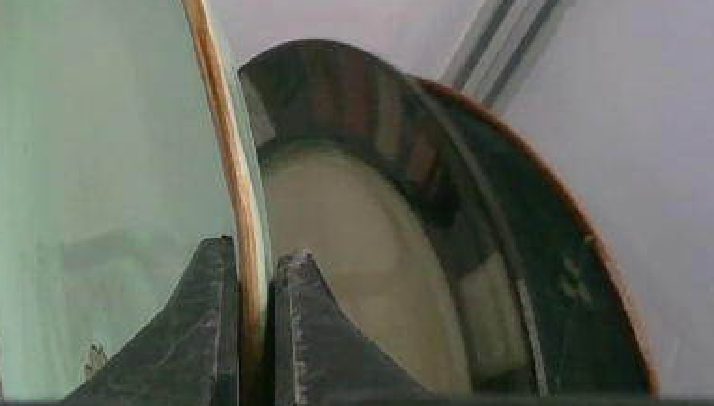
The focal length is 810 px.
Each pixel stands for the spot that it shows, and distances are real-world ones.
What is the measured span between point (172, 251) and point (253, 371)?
0.088 meters

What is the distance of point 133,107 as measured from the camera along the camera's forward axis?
0.191 meters

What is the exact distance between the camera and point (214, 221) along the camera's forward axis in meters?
0.164

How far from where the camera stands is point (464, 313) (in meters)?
0.213

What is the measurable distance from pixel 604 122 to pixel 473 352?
0.246 meters

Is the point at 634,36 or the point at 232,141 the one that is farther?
the point at 634,36

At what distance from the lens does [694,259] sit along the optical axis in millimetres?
385

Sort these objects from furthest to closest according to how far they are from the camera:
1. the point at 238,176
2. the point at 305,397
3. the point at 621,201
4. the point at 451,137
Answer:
the point at 621,201 → the point at 451,137 → the point at 238,176 → the point at 305,397

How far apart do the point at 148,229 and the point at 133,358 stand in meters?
0.109

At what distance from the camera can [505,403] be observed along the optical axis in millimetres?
36

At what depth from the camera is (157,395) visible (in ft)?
0.262

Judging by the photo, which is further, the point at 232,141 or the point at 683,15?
the point at 683,15

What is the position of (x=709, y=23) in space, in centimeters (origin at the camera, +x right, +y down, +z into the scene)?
(15.6, -8.0, 37.2)

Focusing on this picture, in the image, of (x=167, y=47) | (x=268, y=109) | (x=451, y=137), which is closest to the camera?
(x=167, y=47)

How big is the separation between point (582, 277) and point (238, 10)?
0.242 m

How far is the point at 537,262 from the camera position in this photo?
0.710 ft

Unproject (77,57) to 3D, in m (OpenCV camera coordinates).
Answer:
(-0.076, -0.039, 0.211)

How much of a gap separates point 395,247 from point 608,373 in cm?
6.8

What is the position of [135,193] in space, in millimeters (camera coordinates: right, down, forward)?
(-56, -2, 200)

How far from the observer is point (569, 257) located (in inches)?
8.53

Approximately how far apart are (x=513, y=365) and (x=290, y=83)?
0.414ft

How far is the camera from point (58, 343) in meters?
0.243

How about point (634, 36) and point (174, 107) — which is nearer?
point (174, 107)
